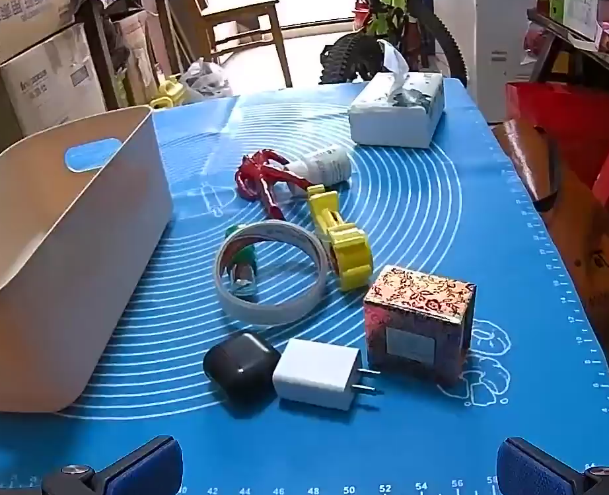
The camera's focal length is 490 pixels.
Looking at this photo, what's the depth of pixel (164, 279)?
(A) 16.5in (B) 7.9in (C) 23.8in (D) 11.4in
(A) 16.5in
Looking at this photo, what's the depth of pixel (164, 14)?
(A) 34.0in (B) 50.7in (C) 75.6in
(C) 75.6in
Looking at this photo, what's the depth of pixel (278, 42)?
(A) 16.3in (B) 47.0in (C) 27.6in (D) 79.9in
(D) 79.9in
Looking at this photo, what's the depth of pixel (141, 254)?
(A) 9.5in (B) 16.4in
(B) 16.4in
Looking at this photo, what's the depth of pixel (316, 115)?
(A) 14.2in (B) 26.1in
(B) 26.1in
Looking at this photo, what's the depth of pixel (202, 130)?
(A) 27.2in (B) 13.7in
(A) 27.2in
